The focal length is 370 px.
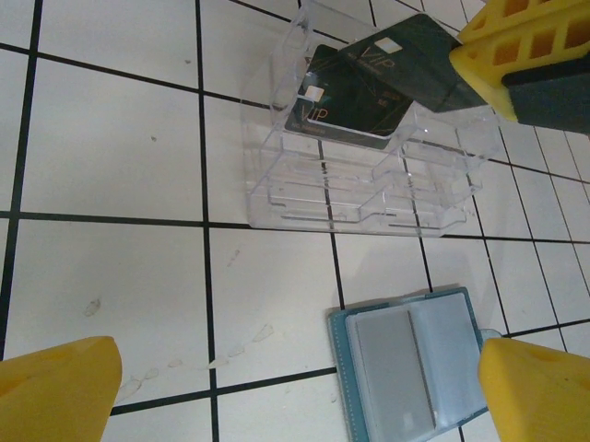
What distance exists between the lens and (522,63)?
0.131 meters

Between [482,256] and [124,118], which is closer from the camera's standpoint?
[124,118]

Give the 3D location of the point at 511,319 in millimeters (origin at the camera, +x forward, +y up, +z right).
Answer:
(366, -97, 221)

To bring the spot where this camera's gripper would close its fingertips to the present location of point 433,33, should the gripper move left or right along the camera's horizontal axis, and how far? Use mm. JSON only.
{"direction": "right", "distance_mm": 57}

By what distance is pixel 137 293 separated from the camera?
0.201 m

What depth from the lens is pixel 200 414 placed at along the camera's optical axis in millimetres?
199

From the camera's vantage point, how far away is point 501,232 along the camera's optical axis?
1.329 feet

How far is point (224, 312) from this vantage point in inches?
8.77

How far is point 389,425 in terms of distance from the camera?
0.804 ft

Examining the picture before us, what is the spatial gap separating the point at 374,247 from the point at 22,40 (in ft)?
0.899

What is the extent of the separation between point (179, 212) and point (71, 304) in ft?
0.253

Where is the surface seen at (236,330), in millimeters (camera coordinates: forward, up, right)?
(223, -66, -35)

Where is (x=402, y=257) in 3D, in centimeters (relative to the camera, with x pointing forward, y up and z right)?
(31.4, -3.0, 9.4)

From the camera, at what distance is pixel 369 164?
326mm

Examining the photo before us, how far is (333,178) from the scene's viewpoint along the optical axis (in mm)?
299

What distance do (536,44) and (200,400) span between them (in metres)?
0.225

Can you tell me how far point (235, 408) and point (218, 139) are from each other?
17.4 cm

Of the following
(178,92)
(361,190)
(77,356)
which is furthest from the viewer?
(361,190)

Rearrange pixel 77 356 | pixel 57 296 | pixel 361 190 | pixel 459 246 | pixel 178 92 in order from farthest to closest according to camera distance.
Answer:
pixel 459 246 > pixel 361 190 > pixel 178 92 > pixel 57 296 > pixel 77 356

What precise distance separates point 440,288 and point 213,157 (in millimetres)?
227

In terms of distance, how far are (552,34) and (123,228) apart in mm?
216

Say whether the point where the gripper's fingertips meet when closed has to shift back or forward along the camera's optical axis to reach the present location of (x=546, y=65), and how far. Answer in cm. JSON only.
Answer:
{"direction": "forward", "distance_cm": 3.0}

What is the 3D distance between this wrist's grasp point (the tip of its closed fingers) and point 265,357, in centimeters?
14.4

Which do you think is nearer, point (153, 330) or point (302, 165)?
point (153, 330)

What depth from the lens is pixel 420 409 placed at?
26.3 centimetres

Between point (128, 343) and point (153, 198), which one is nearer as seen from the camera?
point (128, 343)

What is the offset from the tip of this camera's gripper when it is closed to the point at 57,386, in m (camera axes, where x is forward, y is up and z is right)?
(-0.022, 0.002, -0.048)
